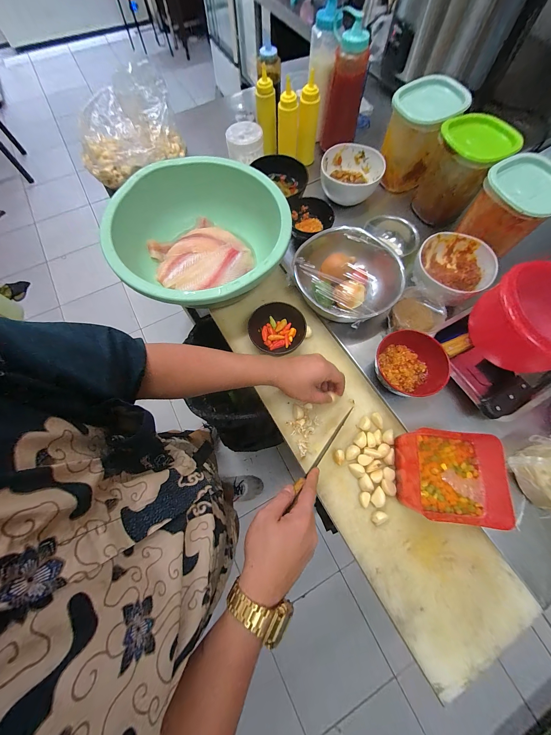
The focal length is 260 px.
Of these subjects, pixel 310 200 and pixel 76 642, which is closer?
pixel 76 642

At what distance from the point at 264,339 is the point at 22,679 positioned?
1.493ft

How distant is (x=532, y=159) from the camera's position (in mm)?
477

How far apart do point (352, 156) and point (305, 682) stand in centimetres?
185.3

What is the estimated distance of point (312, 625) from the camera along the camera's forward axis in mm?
1132

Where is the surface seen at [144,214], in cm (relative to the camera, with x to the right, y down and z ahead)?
(-32.2, -37.5, 62.4)

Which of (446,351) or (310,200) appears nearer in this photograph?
(446,351)

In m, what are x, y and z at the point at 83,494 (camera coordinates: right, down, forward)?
(-0.160, 0.105, 0.212)

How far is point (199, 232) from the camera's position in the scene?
573 mm

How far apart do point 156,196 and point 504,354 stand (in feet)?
2.56

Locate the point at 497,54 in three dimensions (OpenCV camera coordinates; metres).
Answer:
(0.594, -0.839, 0.684)

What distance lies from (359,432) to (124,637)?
0.40m

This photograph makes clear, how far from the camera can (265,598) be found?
0.27 meters

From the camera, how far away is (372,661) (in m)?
1.02

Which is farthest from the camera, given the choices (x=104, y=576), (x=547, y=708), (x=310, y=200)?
(x=547, y=708)

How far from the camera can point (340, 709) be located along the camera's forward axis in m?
0.96

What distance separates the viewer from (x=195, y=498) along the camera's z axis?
330 mm

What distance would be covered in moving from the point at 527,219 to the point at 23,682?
797 millimetres

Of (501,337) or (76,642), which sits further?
(501,337)

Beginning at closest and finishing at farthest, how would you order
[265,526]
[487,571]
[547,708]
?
1. [265,526]
2. [487,571]
3. [547,708]

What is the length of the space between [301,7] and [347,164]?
1.19 m

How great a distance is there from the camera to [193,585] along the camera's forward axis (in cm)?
28.5

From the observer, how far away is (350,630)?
1.09 metres
